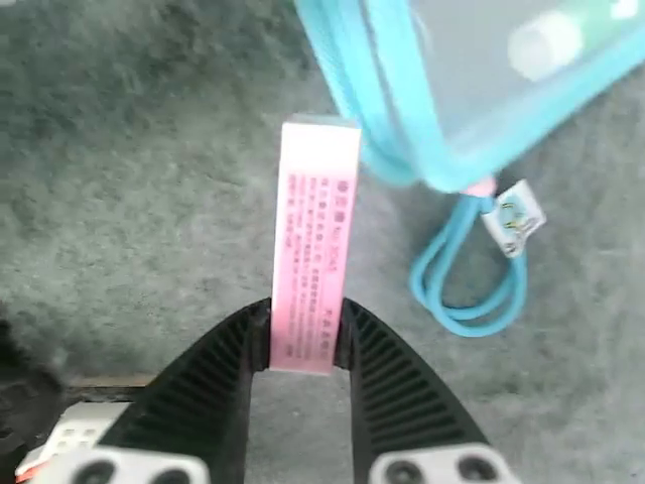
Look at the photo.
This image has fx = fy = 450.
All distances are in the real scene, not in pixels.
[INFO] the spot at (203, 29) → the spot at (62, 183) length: 94 millimetres
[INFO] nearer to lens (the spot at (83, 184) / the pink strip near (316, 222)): The pink strip near (316, 222)
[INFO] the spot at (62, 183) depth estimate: 207 millimetres
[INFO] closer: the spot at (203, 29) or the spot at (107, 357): The spot at (203, 29)
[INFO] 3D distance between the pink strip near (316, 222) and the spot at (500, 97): 143 millimetres
